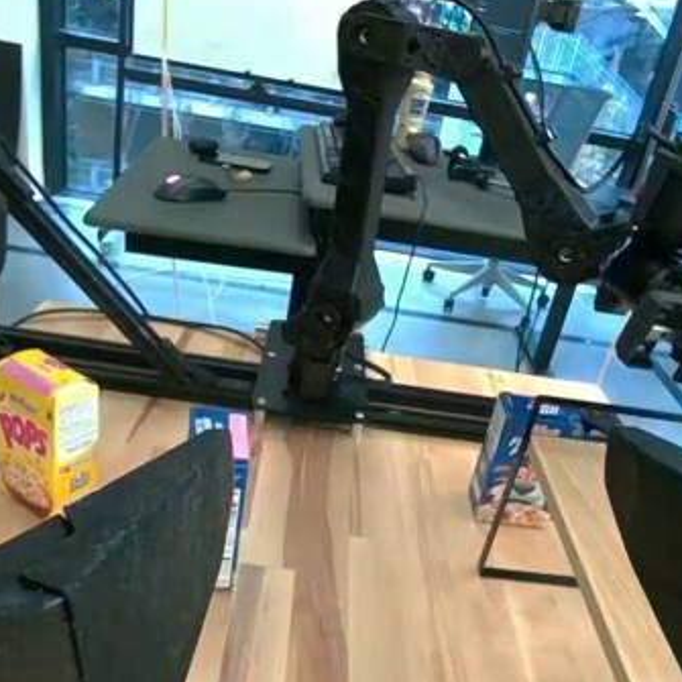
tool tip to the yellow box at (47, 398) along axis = 13.3 in
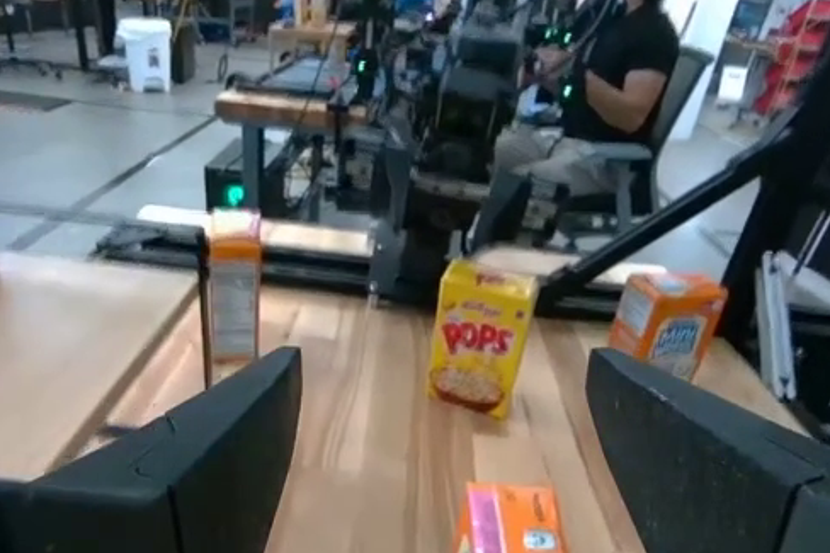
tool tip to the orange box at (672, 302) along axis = 12.9 in
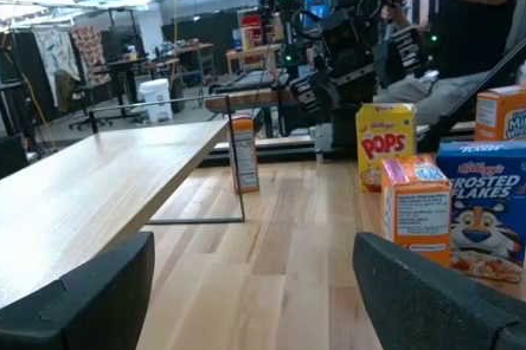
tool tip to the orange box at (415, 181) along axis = 7.1 in
